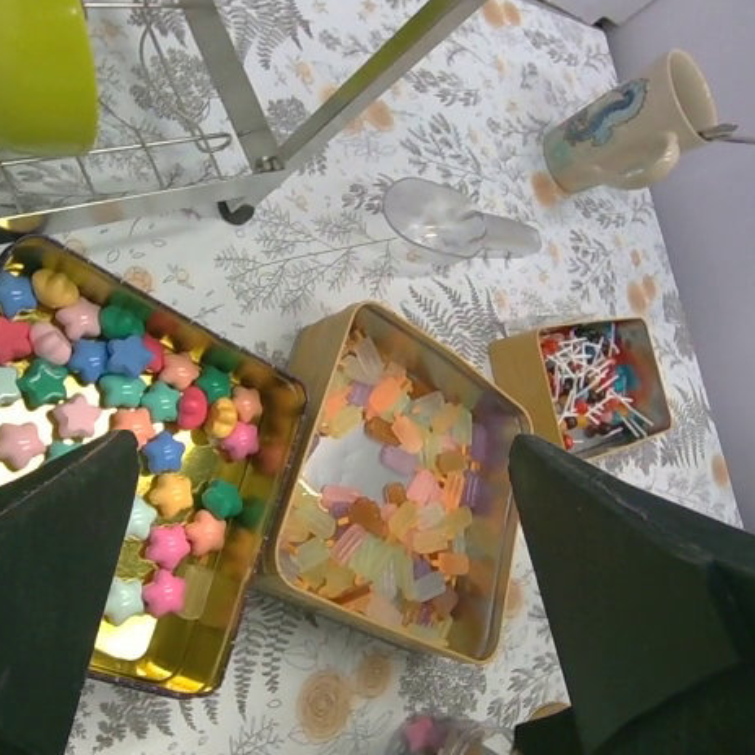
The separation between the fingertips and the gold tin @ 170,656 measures nine inches.
